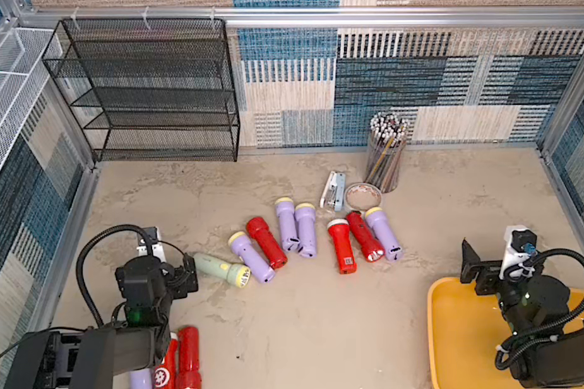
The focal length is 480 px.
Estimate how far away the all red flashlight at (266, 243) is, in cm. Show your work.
Edge pixels: (249, 217), (283, 269)
Real size ≈ 14.0 cm
Size in pixels = √((283 - 249)² + (269 - 217)²) = 62 px
Distance from the camera = focal length · real size / size in pixels = 480 · 14.0 / 62 = 108.4 cm
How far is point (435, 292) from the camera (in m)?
0.897
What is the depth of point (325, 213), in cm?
109.8
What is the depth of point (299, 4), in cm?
96.1
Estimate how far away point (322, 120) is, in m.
1.206
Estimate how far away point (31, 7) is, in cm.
93.6
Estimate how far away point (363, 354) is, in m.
0.884
